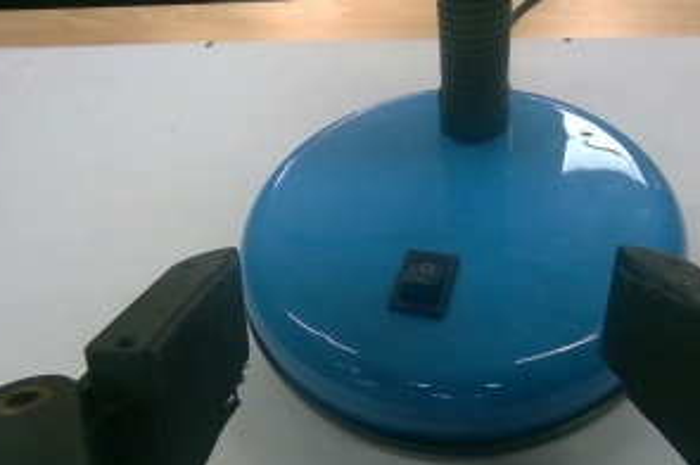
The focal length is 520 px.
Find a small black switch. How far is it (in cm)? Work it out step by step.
Pixel: (421, 290)
Edge pixels: (399, 275), (449, 289)
Size in the image = √((449 − 399)² + (289 − 275)²) = 52 px
Real size ≈ 1.4 cm
Depth = focal length × real size ÷ size in the image = 520 × 1.4 ÷ 52 = 14.0 cm
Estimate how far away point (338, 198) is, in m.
0.168
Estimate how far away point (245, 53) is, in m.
0.292
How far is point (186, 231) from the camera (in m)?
0.206
